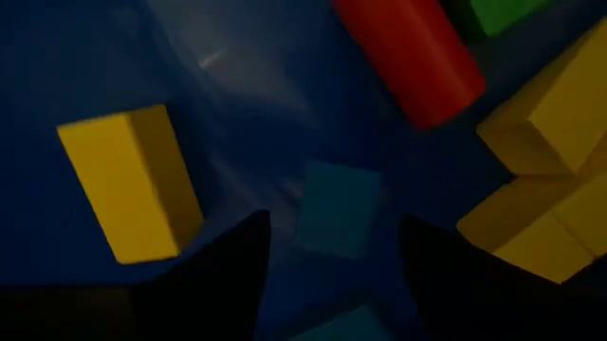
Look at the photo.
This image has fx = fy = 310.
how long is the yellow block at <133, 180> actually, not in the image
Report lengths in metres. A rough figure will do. My estimate is 0.06 m.
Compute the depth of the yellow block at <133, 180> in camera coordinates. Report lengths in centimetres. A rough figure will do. Looks like 12 cm.
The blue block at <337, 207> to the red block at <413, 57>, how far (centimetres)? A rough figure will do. It comes to 7 cm.
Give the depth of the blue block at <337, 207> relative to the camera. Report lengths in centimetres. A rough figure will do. Maybe 14 cm.
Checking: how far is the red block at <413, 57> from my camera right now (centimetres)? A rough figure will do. I'd say 11 cm.
